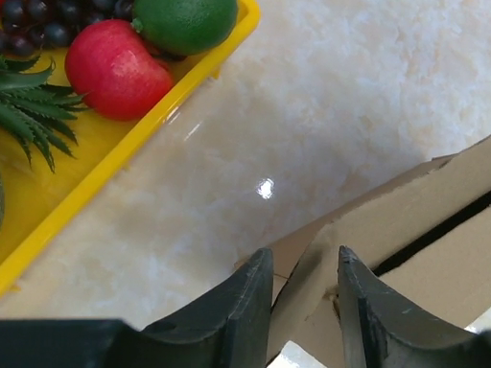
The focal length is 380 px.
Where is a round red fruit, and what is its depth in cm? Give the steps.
Position in the image: (117, 68)
Endpoints: (82, 100), (144, 45)
Size in the image = sqrt((144 - 82)**2 + (100 - 45)**2) = 83 px
Physical size ~ 6.3 cm
Depth = focal length * physical size / size in the image = 380 * 6.3 / 83 = 28.8 cm
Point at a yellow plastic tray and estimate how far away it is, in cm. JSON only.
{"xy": [133, 138], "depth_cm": 28.4}
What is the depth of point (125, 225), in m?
0.328
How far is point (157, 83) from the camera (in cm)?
29.5
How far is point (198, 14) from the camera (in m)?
0.276
